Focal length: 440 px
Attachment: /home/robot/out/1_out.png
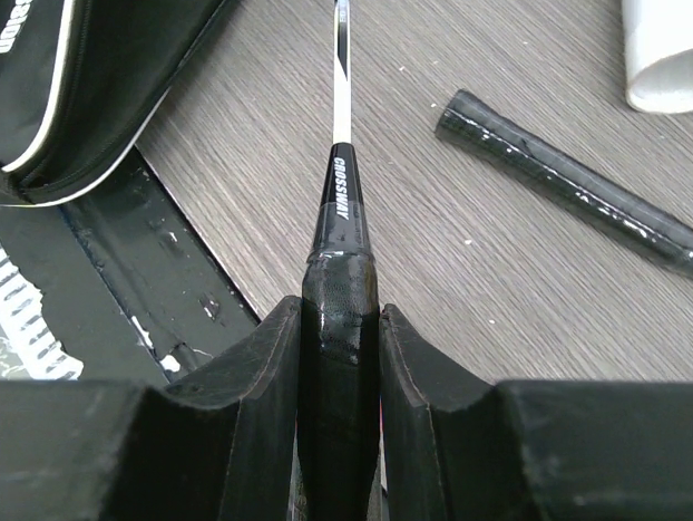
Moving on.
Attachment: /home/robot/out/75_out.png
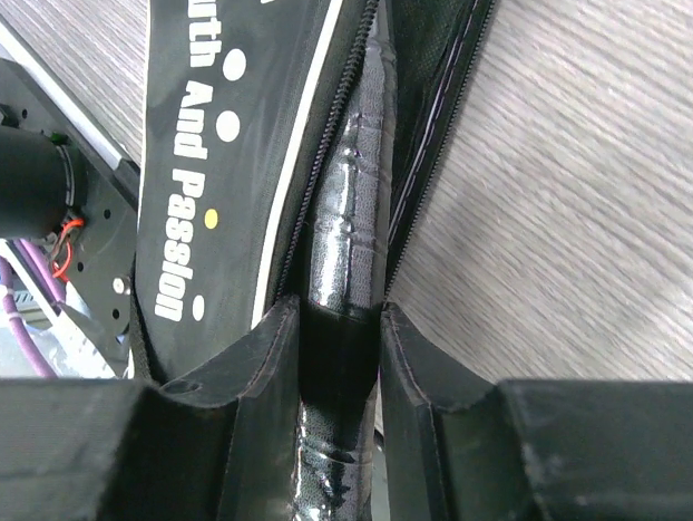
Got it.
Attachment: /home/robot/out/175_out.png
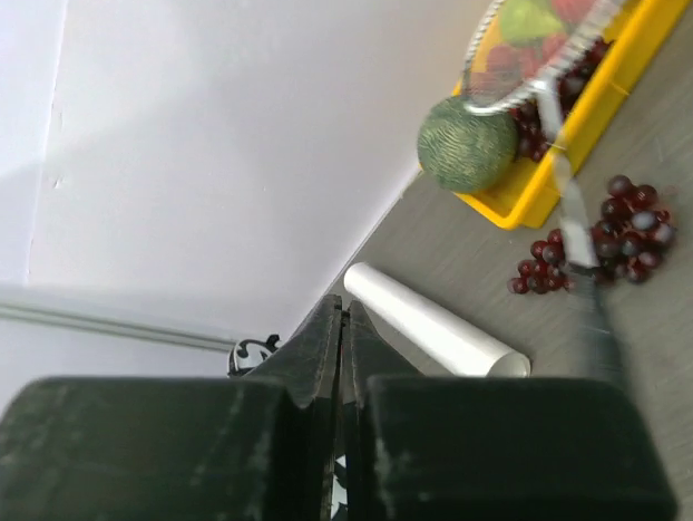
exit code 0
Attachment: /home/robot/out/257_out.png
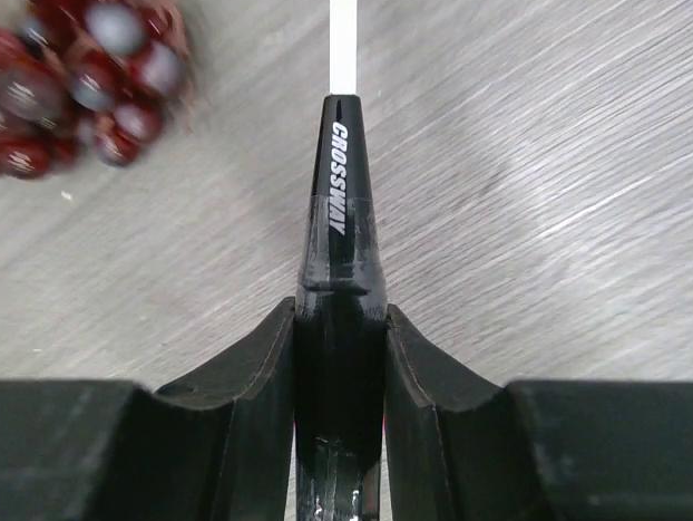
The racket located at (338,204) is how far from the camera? about 11.1cm
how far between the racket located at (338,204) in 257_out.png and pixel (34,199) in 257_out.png about 19.8cm
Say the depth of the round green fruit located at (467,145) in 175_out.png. about 48.9cm
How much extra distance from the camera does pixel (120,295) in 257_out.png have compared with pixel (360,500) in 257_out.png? about 12.3cm
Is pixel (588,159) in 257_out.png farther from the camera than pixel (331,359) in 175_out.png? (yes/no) yes
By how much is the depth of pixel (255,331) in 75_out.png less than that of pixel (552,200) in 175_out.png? 38.7cm
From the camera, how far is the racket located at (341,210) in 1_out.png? about 15.0cm
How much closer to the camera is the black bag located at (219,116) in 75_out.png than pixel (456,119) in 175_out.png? 33.9cm
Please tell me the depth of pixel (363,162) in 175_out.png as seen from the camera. about 79.3cm
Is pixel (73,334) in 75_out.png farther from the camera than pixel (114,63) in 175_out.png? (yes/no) no
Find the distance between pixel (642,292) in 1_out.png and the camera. about 25.1cm
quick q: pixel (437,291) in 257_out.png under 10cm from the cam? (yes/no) no
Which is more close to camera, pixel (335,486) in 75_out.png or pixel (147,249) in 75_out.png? pixel (335,486) in 75_out.png
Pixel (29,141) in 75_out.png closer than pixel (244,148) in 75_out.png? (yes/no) no
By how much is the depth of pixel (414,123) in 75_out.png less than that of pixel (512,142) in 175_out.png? 33.0cm
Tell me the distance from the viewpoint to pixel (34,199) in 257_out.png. about 22.5cm
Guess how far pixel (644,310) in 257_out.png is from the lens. about 19.6cm
